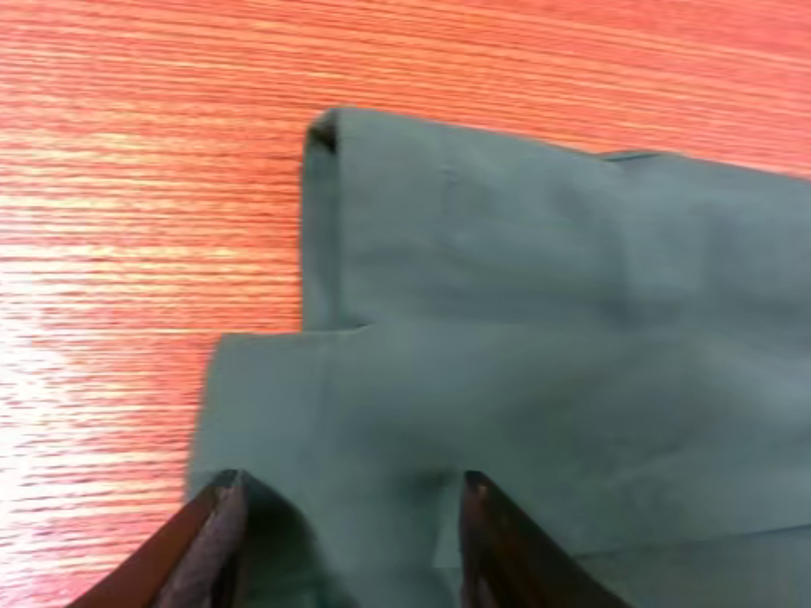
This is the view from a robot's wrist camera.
Input: In the camera on the hand, the green fabric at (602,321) is how much up or down from the gripper center line? (Unit: cm) A rough figure will do.
Output: 1 centimetre up
Input: Horizontal alignment with the green fabric requires moving which way, left or right?
Output: right
Input: What is the forward (approach-axis) distance from the jaw tips to the green fabric? (Unit: cm) A rough figure will do.
Output: around 5 centimetres
